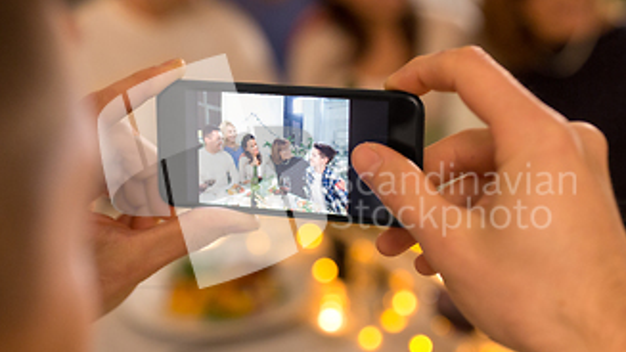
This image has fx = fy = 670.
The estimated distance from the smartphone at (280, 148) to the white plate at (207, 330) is 0.52 meters.
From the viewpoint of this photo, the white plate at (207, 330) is 0.85 meters away.
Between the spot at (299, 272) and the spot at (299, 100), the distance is 0.66 meters.
